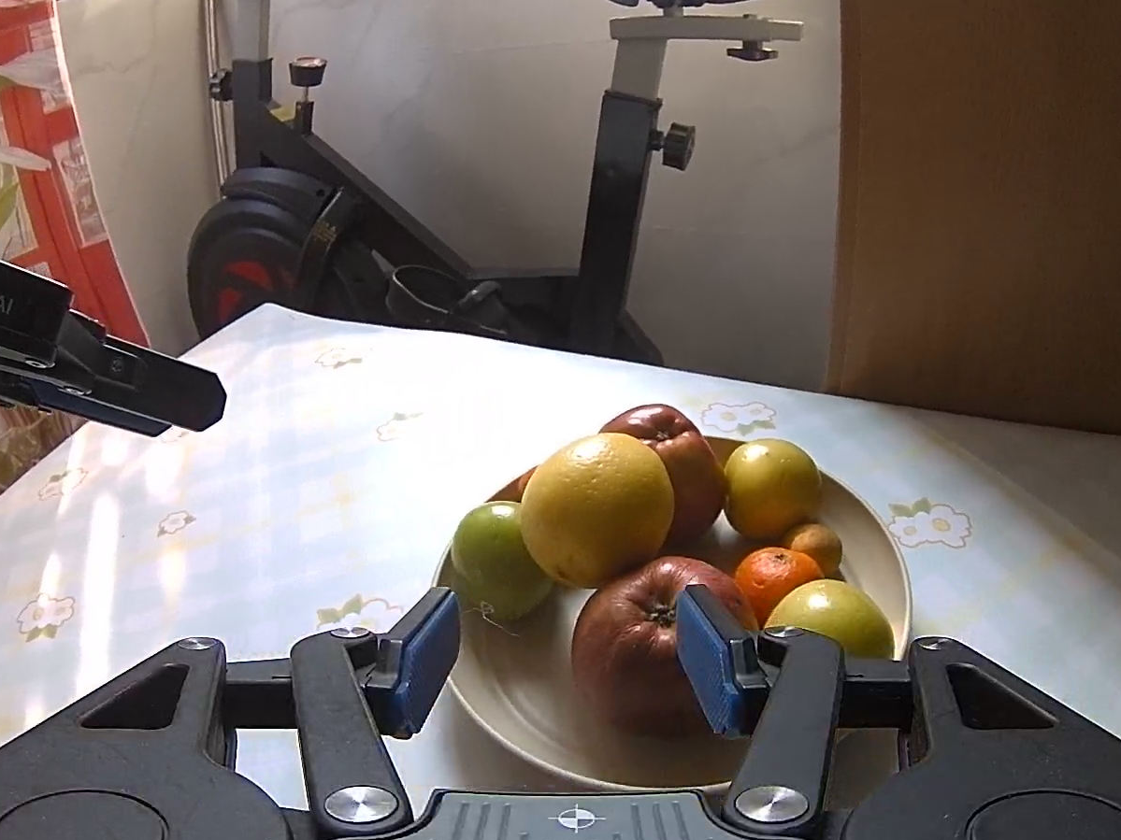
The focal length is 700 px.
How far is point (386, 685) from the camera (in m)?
0.092
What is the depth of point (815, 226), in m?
0.961
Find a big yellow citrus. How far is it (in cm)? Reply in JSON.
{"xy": [598, 508], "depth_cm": 24.2}
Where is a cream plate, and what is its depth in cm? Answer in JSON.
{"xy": [881, 531], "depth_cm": 27.8}
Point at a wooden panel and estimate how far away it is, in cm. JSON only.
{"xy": [1048, 109], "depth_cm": 29.3}
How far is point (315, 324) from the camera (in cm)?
59.9
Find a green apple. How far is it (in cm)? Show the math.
Pixel: (498, 558)
Edges: (470, 511), (520, 618)
Size in pixels = √((520 − 470)² + (618 − 511)²) = 118 px
Real size ≈ 4.9 cm
Depth = focal length × real size ÷ size in pixels = 700 × 4.9 ÷ 118 = 29.1 cm
